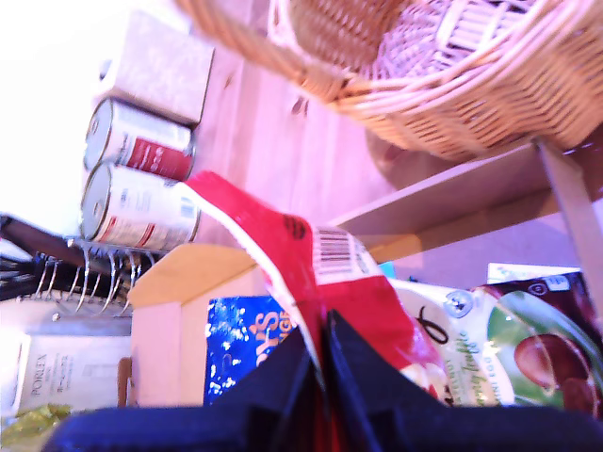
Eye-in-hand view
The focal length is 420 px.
Q1. Please estimate how far point (276, 113) lies from point (97, 276). Measure in metres. No need to be exact. Format: JSON
A1. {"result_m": 0.29}

Q2. Which one is closer up, point (297, 360) or point (330, 181)? Format: JSON
A2. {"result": "point (297, 360)"}

Q3. How do the white Porlex carton and point (413, 88) compare, which is closer to the camera? Format: JSON
A3. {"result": "point (413, 88)"}

